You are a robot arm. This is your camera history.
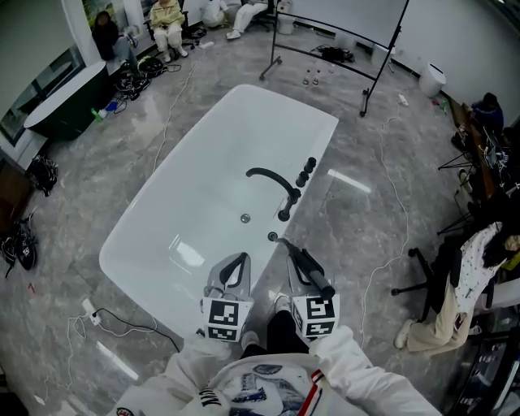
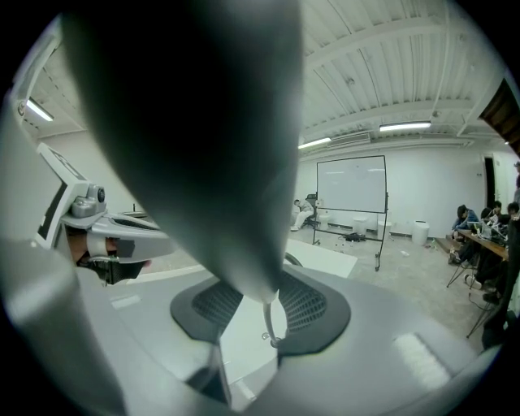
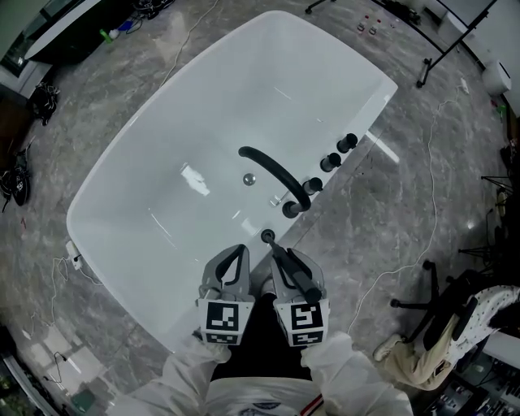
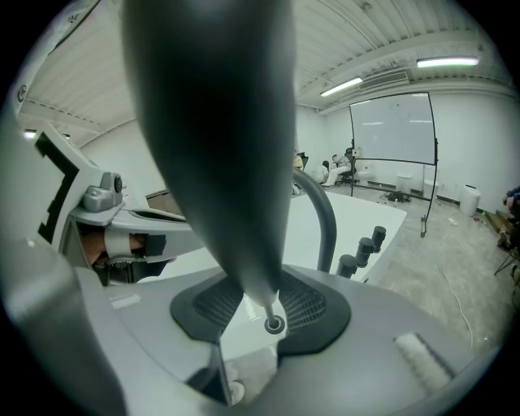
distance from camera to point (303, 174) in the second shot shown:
4.53 m
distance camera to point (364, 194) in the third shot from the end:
1.57 m
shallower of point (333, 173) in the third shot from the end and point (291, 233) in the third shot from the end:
point (333, 173) in the third shot from the end
